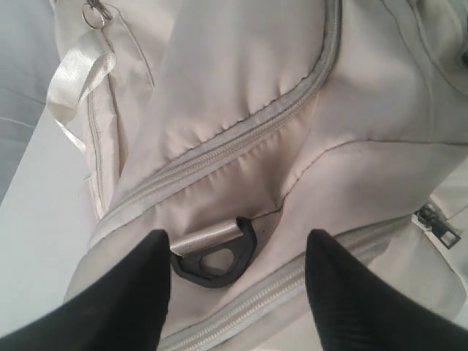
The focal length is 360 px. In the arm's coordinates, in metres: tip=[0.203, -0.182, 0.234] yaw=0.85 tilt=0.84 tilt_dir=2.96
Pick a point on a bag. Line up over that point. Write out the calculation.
Bag: pixel (242, 88)
Where the gripper would land: (291, 263)
Offset right in the picture ≈ -0.018 m
Offset up in the picture ≈ 0.088 m
Picture right, in the arm's axes = (cos(yaw), sin(yaw)) = (cos(0.85), sin(0.85)) = (0.660, 0.751)
Picture up, in the arm's axes = (-sin(yaw), cos(yaw)) = (-0.751, 0.660)
Move = offset right × picture right + offset up × picture up = -0.018 × (0.660, 0.751) + 0.088 × (-0.751, 0.660) = (-0.078, 0.045) m
New position = tip + move = (0.203, -0.182) + (-0.078, 0.045) = (0.125, -0.137) m
Length of the move = √((-0.078)² + 0.045²) = 0.090 m
Already lined up (within 0.02 m)? 0.090 ≥ 0.02, so no
